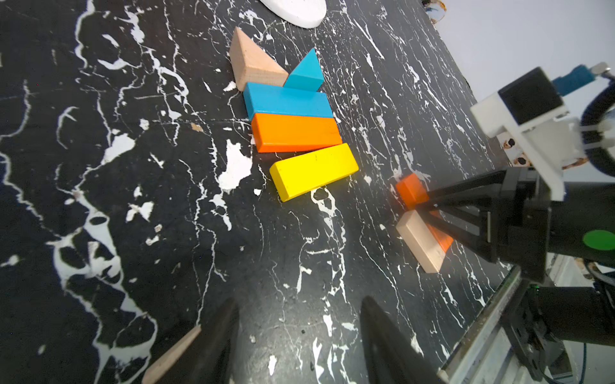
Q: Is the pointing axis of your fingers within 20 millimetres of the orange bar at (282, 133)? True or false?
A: False
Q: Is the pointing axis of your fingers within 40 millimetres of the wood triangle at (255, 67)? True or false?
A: False
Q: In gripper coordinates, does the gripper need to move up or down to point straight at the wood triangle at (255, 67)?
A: Up
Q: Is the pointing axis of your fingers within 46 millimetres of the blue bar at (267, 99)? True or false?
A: False
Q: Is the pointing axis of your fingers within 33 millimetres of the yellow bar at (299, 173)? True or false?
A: True
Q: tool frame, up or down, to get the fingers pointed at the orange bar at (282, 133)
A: Up
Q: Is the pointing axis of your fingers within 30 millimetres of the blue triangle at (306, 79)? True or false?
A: False
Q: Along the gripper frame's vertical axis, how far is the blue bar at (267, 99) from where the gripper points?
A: 2.6 inches up
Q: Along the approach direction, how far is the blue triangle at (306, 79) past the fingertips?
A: Around 6.5 inches
